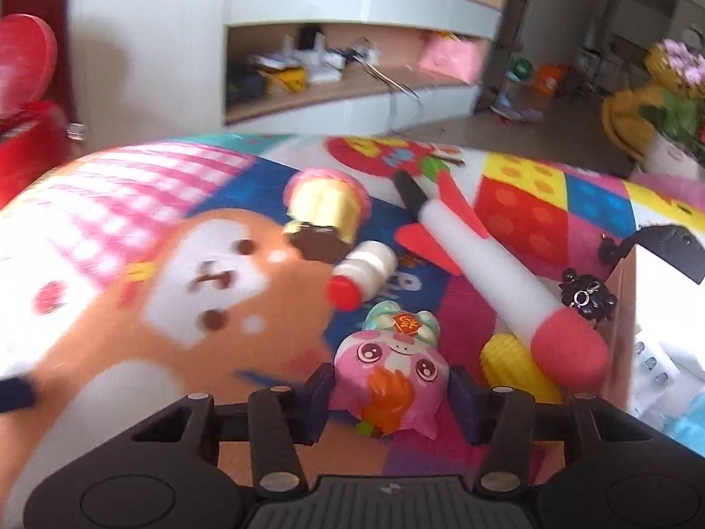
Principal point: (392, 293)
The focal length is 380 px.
**Where would the white bottle be in the camera's coordinate system (x right, y up, z backward)? Give x, y, z in centimeters.**
[-1.5, 0.6, -21.0]

**Camera-frame coordinates of the ice cream toy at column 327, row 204 (x right, y up, z backward), in centimeters?**
[-3.8, 4.9, -22.3]

